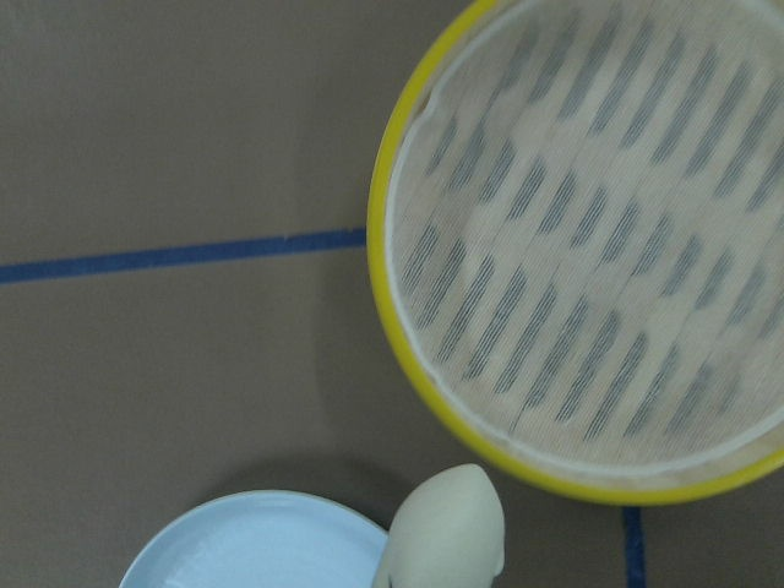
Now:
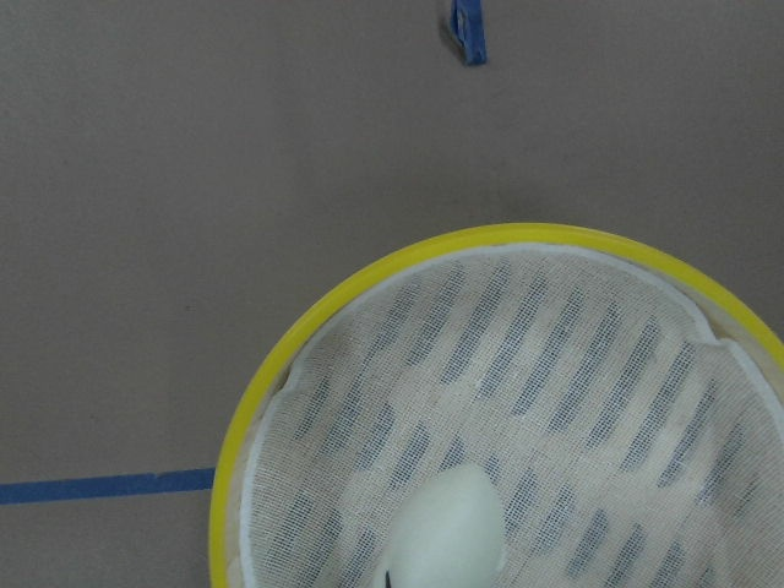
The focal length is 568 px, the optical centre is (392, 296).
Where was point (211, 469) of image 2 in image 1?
[336, 232]
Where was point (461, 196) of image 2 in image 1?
out of view
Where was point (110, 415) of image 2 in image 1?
[244, 185]
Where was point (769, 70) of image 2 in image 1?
out of view
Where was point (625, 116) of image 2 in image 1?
out of view
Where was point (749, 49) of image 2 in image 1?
out of view
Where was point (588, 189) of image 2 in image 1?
out of view
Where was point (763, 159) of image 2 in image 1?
out of view
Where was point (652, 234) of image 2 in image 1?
out of view
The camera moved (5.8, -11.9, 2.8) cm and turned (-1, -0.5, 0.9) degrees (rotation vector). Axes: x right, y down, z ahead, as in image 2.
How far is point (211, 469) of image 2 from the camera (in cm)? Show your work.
In image 1: (336, 232)
Lens distortion: small
Corrected for the turn = (336, 232) rotated by (1, 0.5, -0.9) degrees = (340, 223)
Disparity in y = 223 - 469 = -246 px
Pixels from centre = 223 - 296 = -73 px
Depth = (focal length * move down - pixels from centre * move ahead) / disparity = (568 * (-11.9) - (-73) * 2.8) / (-246) = (-6759.2 - (-204.4)) / (-246) = -6554.8 / (-246) = 26.6 cm
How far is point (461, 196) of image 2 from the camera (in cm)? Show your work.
In image 1: out of view, so can't triangulate
Depth: about 25.4 cm
